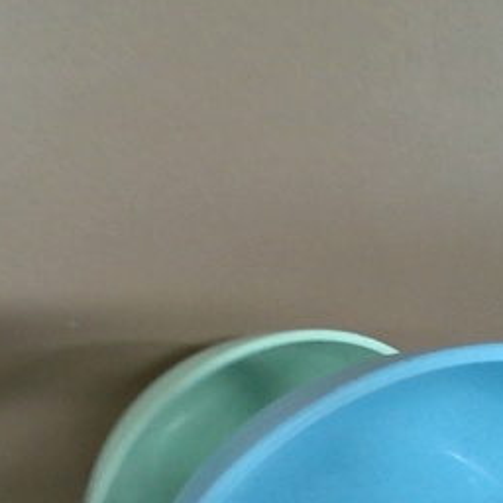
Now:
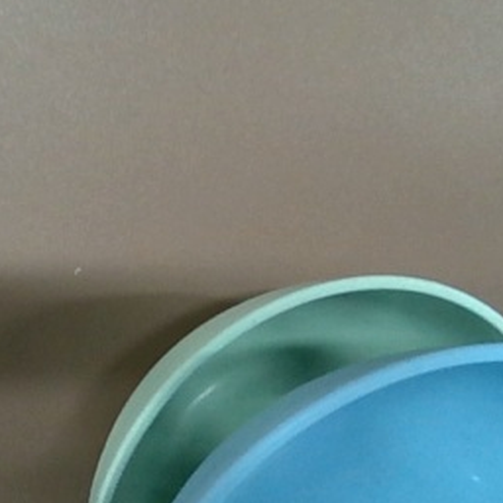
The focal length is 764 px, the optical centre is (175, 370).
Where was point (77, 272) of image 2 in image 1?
[73, 326]
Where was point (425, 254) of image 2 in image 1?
[358, 306]
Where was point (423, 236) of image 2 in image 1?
[356, 292]
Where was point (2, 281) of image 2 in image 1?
[13, 335]
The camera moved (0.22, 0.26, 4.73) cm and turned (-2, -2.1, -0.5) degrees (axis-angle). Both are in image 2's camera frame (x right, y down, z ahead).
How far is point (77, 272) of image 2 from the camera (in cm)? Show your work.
Match in image 1: (73, 326)
Lens distortion: small
Without the rotation = (73, 326) rotated by (2, 2.1, 0.5) degrees = (102, 299)
Disparity in y = 299 − 272 = 27 px
Pixels from centre = 299 − 370 = -71 px
Depth = (focal length × move down − pixels from centre × move ahead) / disparity = (764 × 0.26 − (-71) × 4.73) / 27 = (198.64 − (-335.83)) / 27 = 534.47 / 27 = 19.8 cm
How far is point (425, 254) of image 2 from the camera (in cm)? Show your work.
Match in image 1: (358, 306)
Lens distortion: small
Without the rotation = (358, 306) rotated by (2, 2.1, 0.5) degrees = (389, 280)
Disparity in x = 389 − 425 = -36 px
Pixels from centre = 389 − 175 = 214 px
Depth = (focal length × move right − pixels from centre × move ahead) / disparity = (764 × 0.22 − 214 × 4.73) / (-36) = (168.08 − 1012.22) / (-36) = -844.14 / (-36) = 23.4 cm
